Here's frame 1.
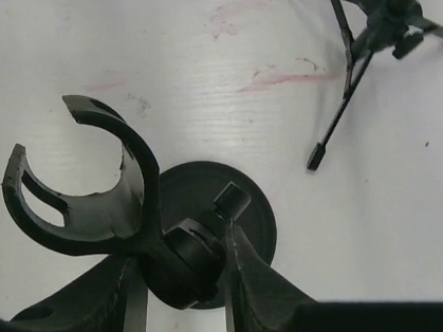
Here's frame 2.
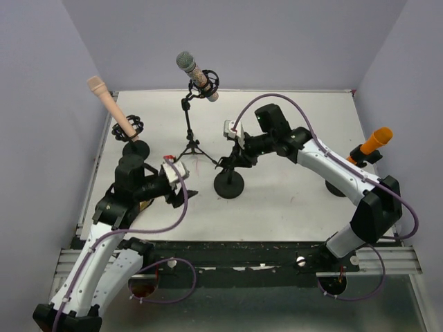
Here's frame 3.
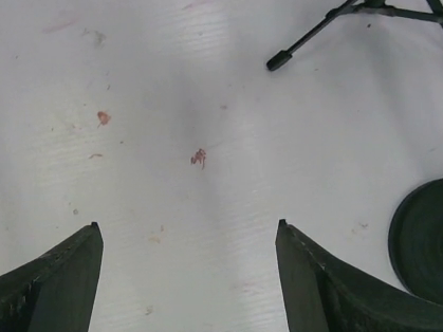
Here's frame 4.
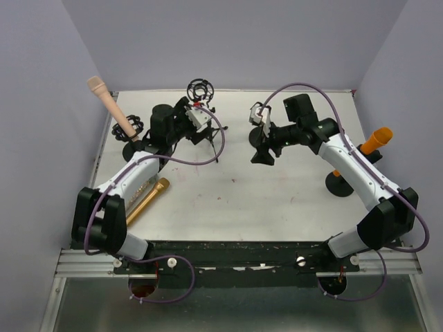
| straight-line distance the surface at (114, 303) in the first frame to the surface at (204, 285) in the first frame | 33 mm |
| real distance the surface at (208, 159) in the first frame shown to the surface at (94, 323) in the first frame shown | 284 mm |
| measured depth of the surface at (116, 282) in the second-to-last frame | 352 mm |
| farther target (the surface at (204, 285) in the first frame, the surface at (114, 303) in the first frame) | the surface at (204, 285) in the first frame |
